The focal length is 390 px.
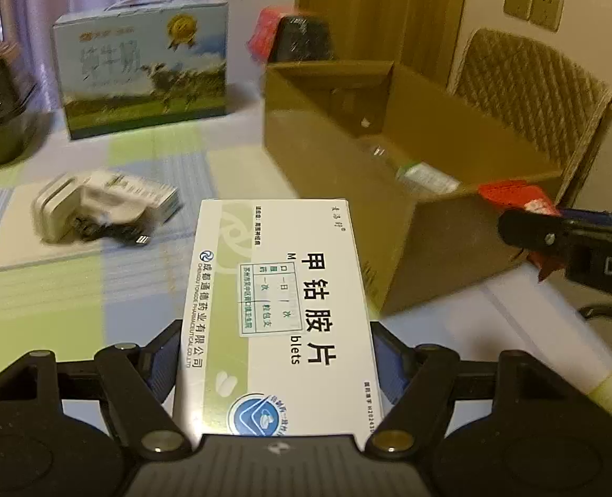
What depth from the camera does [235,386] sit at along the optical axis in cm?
12.1

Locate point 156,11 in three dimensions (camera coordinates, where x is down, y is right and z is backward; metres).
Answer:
(-0.347, -0.214, -0.469)

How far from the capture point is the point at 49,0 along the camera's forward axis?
985 millimetres

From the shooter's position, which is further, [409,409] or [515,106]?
[515,106]

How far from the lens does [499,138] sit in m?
0.408

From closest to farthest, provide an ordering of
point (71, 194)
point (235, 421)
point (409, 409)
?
point (409, 409) < point (235, 421) < point (71, 194)

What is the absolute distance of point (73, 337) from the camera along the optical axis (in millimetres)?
292

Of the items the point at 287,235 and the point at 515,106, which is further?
the point at 515,106

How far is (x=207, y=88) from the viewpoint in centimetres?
58.8

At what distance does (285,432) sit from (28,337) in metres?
0.295

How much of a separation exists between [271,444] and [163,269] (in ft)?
1.102

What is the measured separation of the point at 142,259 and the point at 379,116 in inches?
17.00

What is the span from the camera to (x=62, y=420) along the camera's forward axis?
2.25 inches

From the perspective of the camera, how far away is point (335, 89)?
538 mm

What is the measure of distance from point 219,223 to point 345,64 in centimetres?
44.2

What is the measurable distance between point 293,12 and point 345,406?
64.3cm

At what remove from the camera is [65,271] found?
13.63 inches

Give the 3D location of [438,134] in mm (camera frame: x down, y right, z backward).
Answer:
(-156, 186, -508)

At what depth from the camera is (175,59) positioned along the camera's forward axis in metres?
0.532

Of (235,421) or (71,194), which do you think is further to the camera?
(71,194)

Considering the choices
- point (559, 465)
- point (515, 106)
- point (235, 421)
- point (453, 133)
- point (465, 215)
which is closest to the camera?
point (559, 465)

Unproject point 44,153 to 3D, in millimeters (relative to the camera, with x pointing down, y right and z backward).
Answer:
(-148, -412, -507)

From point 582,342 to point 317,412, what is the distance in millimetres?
364
